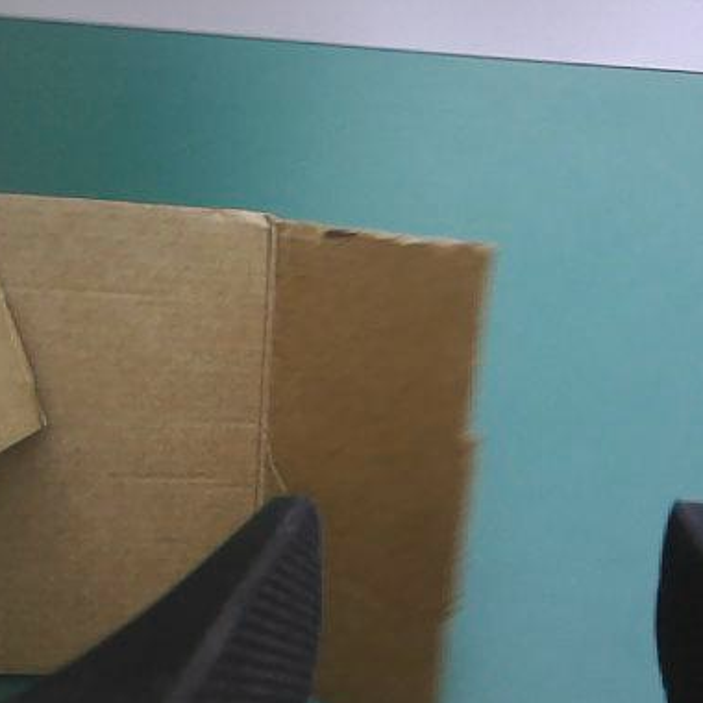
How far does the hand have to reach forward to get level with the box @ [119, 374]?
Approx. 19.9 cm.
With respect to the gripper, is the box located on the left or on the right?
Left.
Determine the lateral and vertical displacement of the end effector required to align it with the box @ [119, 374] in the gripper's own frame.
13.2 cm left, then 6.1 cm down.
